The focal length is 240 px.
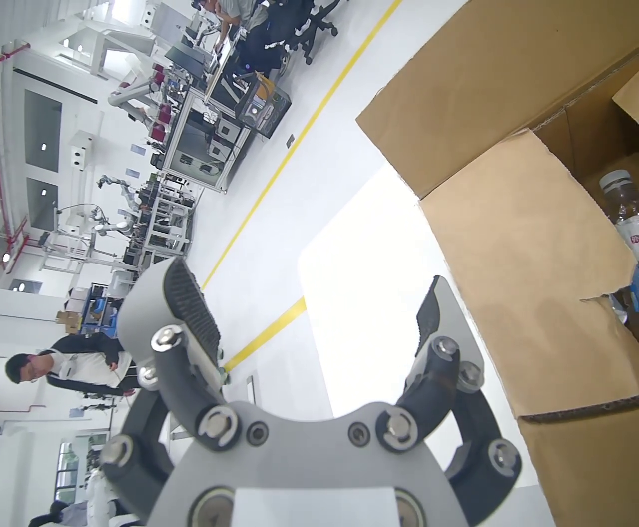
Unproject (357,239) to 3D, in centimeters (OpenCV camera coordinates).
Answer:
(10.9, -6.3, 56.9)

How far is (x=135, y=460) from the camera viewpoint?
0.064 m

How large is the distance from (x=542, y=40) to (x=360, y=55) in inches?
84.09

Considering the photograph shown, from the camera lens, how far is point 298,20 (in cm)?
211.4

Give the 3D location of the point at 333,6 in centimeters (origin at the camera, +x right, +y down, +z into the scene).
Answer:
(21.3, -248.9, 211.4)

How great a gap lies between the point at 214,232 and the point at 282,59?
2409 millimetres

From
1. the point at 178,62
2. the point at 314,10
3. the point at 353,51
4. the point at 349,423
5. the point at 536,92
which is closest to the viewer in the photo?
the point at 349,423

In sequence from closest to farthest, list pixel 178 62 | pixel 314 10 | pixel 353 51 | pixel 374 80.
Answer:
pixel 374 80, pixel 353 51, pixel 178 62, pixel 314 10

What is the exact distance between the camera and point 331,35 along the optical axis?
2149mm

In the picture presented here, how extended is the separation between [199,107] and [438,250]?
399.5cm

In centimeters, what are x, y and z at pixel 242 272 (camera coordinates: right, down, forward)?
(-71.1, 6.6, 248.3)

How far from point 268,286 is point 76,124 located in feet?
23.667

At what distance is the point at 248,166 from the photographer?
3022 millimetres

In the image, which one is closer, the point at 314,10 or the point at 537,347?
the point at 537,347

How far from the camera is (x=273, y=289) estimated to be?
6.485 ft

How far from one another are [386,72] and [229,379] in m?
2.753

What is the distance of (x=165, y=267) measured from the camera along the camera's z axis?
94 mm

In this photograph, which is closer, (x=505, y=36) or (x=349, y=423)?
(x=349, y=423)

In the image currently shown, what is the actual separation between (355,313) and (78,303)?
673.2 centimetres

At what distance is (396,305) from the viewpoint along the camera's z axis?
455mm

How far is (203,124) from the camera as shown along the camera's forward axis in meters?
3.178

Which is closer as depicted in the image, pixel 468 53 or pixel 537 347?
pixel 537 347

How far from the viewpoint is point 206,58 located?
8.465ft
